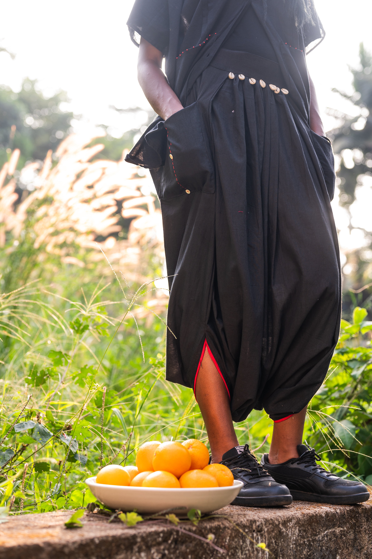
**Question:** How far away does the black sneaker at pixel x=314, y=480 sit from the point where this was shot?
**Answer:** approximately 1.50 m

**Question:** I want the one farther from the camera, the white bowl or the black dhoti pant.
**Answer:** the black dhoti pant

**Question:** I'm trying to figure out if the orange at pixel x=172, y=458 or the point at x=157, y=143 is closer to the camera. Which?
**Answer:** the orange at pixel x=172, y=458

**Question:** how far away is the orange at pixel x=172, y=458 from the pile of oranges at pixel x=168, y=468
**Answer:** approximately 0.02 m

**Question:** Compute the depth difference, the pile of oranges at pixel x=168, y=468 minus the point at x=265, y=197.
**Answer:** approximately -0.35 m

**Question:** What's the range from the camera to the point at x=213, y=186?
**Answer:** approximately 1.54 m

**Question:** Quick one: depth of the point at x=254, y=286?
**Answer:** approximately 1.51 m

